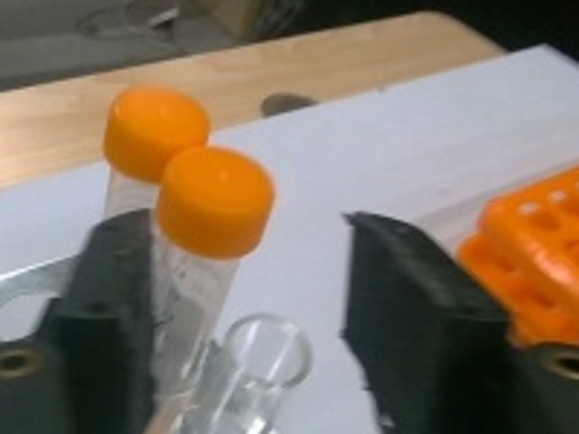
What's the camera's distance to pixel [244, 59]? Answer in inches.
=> about 18.1 in
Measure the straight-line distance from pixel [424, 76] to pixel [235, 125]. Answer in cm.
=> about 18.2 cm
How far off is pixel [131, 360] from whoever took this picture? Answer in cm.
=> about 7.5 cm
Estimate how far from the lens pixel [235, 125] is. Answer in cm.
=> about 39.4 cm
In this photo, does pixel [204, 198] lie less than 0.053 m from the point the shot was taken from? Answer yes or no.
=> no
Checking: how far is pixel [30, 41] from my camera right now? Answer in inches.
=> about 63.8 in
